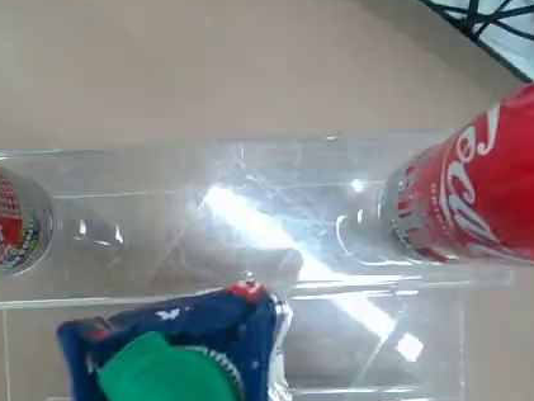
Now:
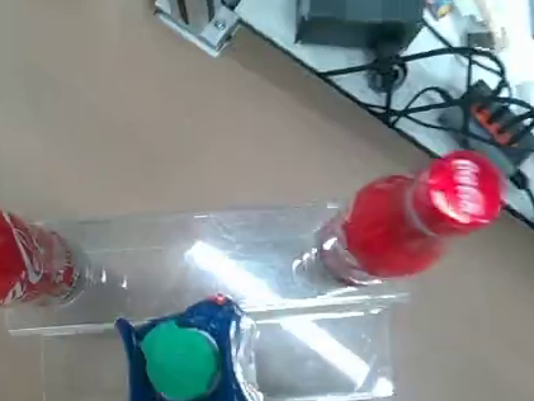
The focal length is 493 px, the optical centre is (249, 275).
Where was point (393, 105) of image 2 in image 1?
[480, 8]
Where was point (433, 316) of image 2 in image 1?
[510, 291]
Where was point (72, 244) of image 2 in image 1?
[30, 185]
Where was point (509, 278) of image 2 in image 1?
out of view
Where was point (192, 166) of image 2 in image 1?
[208, 87]
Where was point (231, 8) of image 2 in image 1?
out of view
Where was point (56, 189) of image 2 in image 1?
[34, 114]
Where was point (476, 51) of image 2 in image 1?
out of view
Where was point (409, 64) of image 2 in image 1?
out of view
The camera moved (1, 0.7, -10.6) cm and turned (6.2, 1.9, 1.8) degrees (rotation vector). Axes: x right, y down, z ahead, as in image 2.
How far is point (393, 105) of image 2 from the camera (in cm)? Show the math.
Same point in image 1: (480, 8)
Lens distortion: small
Without the rotation = (480, 8) rotated by (-6.2, -1.9, -1.8) degrees = (442, 70)
Shift in x = 442 - 393 = 49 px
Pixels from centre = 442 - 249 = 193 px
Depth = (focal length * move right - pixels from centre * move ahead) / shift = (493 * 1 - 193 * (-10.6)) / 49 = (493 - (-2045.8)) / 49 = 2538.8 / 49 = 51.8 cm
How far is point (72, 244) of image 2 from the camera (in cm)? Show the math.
Same point in image 1: (30, 185)
Lens distortion: small
Without the rotation = (30, 185) rotated by (-6.2, -1.9, -1.8) degrees = (11, 245)
Shift in x = 11 - 72 = -61 px
Pixels from centre = 11 - 249 = -238 px
Depth = (focal length * move right - pixels from centre * move ahead) / shift = (493 * 1 - (-238) * (-10.6)) / (-61) = (493 - 2522.8) / (-61) = -2029.8 / (-61) = 33.3 cm
